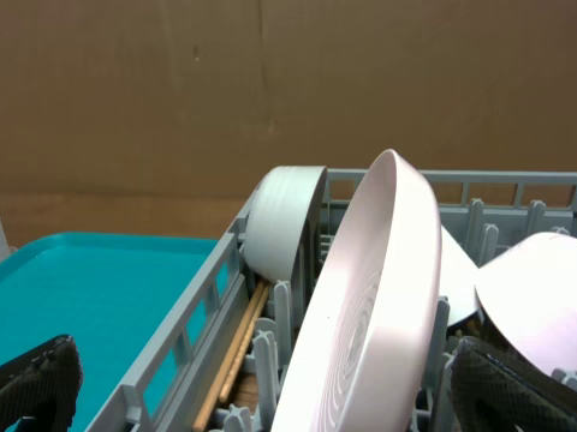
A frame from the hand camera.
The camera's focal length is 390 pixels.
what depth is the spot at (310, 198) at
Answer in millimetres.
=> The camera is 305 millimetres from the spot at (310, 198).
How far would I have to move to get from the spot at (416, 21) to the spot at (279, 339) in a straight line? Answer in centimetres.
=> 43.0 centimetres
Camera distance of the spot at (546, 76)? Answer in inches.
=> The camera is 19.8 inches from the spot at (546, 76).
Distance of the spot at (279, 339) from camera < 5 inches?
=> no
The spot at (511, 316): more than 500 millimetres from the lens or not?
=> no
